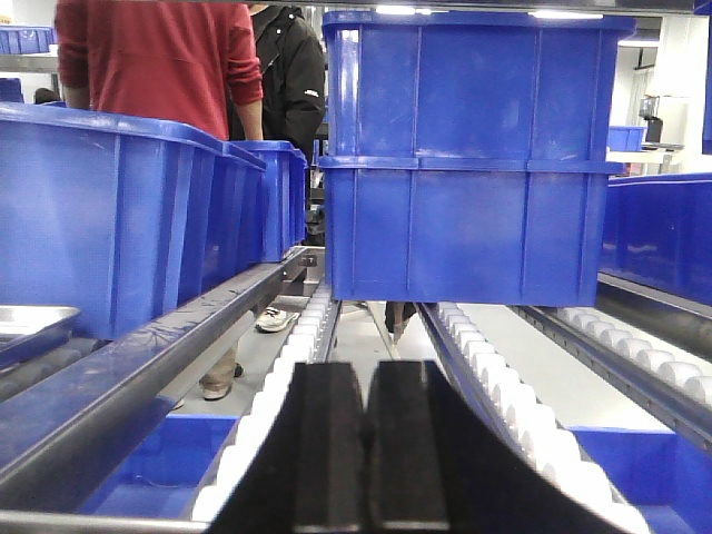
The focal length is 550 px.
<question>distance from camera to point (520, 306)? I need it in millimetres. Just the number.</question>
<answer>695</answer>
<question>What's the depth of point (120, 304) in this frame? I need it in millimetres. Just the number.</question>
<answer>421</answer>
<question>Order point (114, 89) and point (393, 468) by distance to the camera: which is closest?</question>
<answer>point (393, 468)</answer>
